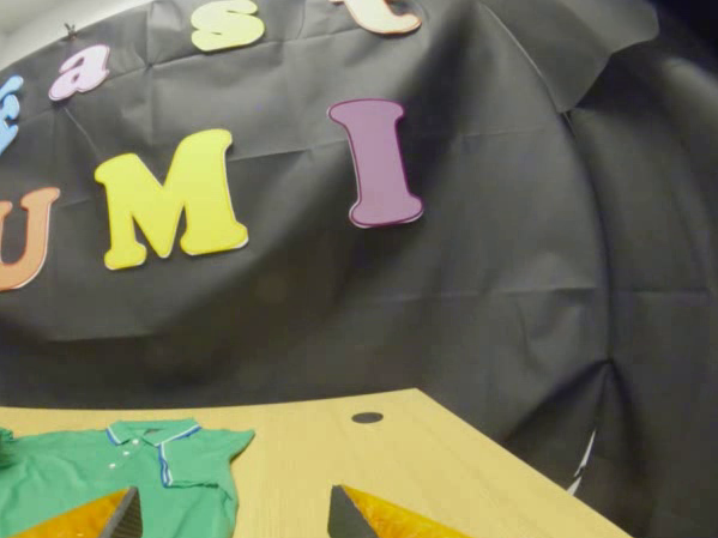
Please tell me the depth of the sleeve at (2, 464) as seen from the camera. Use centimeters. A rough figure will do. Return JSON.
Answer:
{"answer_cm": 30}
Please tell me the depth of pixel (213, 431) as seen from the camera. Use centimeters. A rough figure will do. Return JSON.
Answer:
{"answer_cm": 54}
Please tell me the depth of pixel (342, 152) as seen from the camera. Use centimeters. A rough figure will do. Return JSON.
Answer:
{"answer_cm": 77}
Please tell me the depth of pixel (139, 84) as seen from the camera. Use centimeters. A rough figure will do. Return JSON.
Answer:
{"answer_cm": 80}
Please tell me the depth of pixel (464, 121) as seen from the camera. Use centimeters. A rough figure will do. Return JSON.
Answer:
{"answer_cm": 78}
Please tell me the depth of pixel (273, 526) as seen from the camera. Use centimeters. A rough figure will do. Return JSON.
Answer:
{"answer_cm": 28}
